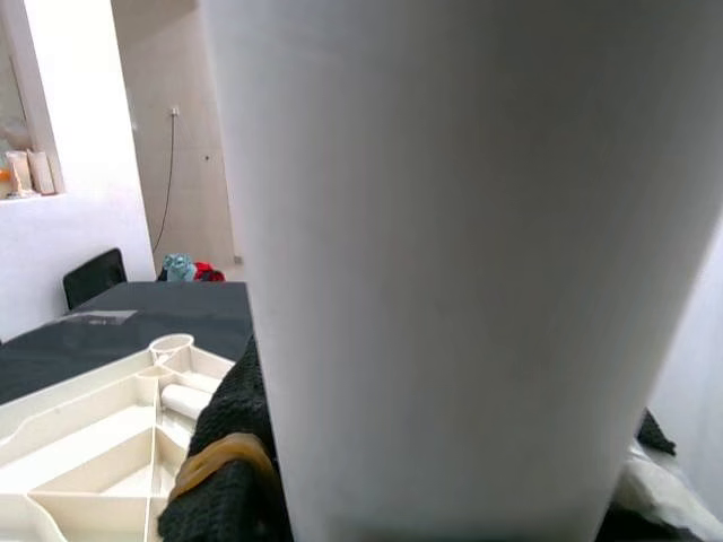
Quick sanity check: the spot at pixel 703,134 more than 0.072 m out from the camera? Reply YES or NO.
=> NO
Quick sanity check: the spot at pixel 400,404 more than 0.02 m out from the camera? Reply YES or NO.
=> YES
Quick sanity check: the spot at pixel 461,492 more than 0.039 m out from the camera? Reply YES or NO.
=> YES
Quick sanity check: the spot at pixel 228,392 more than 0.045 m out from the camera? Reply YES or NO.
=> YES
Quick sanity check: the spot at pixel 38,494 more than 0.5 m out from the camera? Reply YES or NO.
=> NO
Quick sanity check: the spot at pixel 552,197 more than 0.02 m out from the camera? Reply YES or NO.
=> YES
